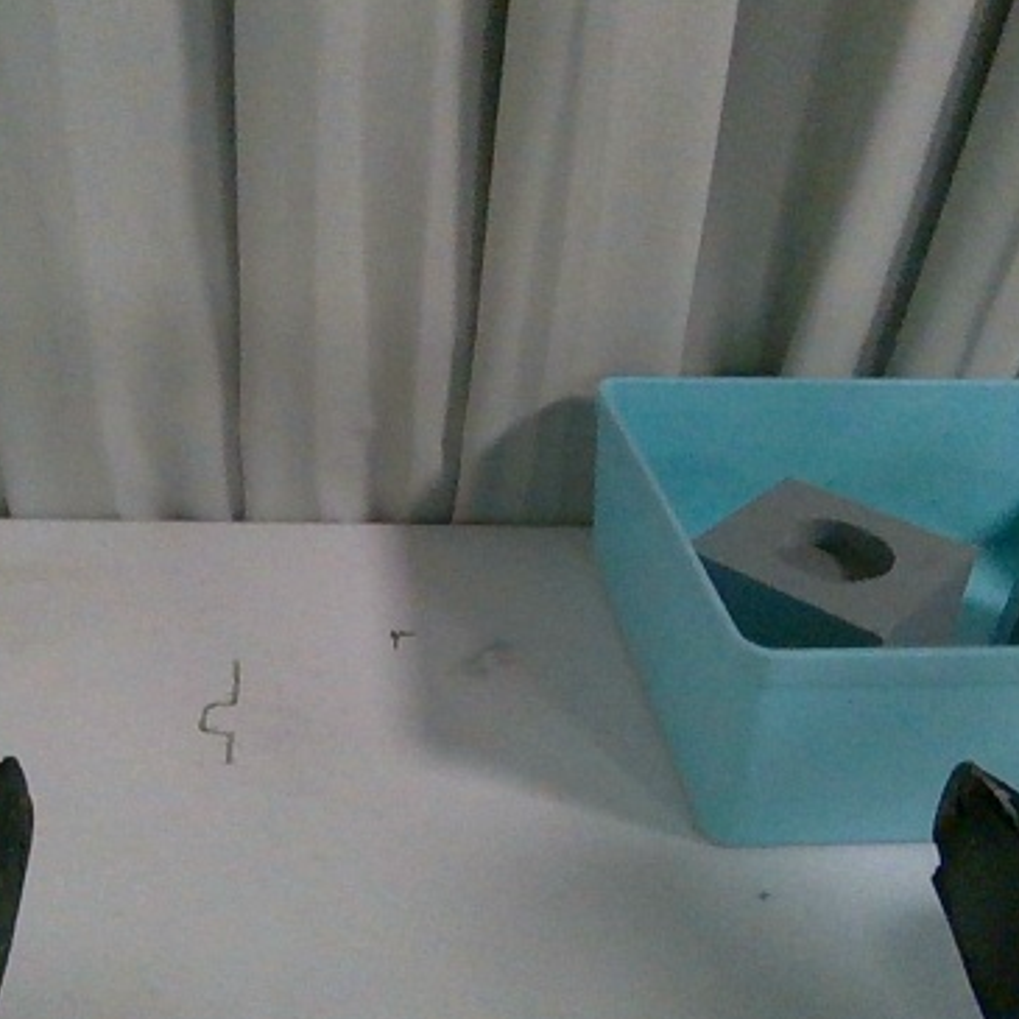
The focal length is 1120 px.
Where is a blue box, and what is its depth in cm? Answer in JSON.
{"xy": [797, 746], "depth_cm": 40.3}
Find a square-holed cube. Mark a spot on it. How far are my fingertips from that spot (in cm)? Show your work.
Where the fingertips would meet: pixel (457, 776), depth ≈ 10.2 cm
Square-holed cube: pixel (816, 568), depth ≈ 46.9 cm
Forward = object depth - fingertip depth = 46.9 - 10.2 = 36.7 cm
Right of the fingertips ≈ 18.4 cm
Down from the fingertips ≈ -1.0 cm
Straight-line distance = √(forward² + right² + down²) = √(36.7² + 18.4² + (-1.0)²) = 41.1 cm
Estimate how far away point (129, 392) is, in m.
0.59
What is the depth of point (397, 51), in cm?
49.2
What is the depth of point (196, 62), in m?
0.50
